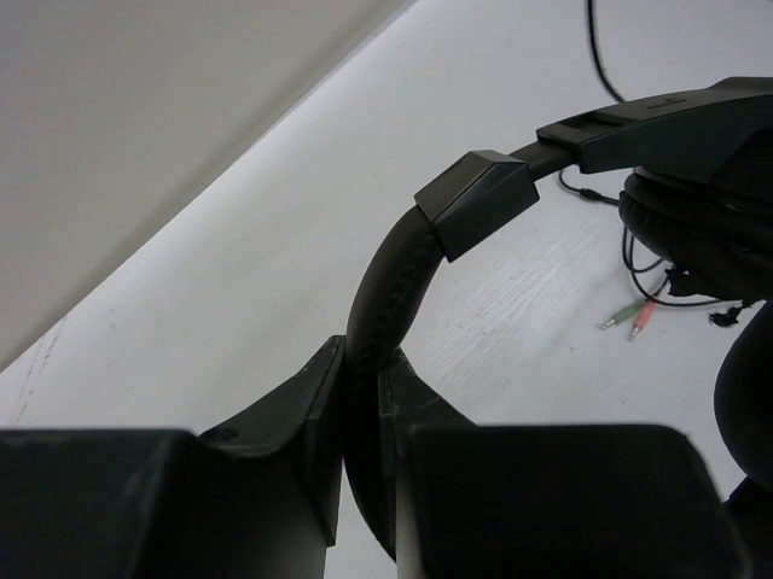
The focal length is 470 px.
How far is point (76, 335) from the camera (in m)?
0.583
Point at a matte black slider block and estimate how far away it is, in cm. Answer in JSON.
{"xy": [487, 187], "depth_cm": 9.7}
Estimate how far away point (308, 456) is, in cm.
6.8
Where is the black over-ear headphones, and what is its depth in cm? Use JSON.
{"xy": [696, 199], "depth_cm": 10.9}
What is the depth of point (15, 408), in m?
0.569
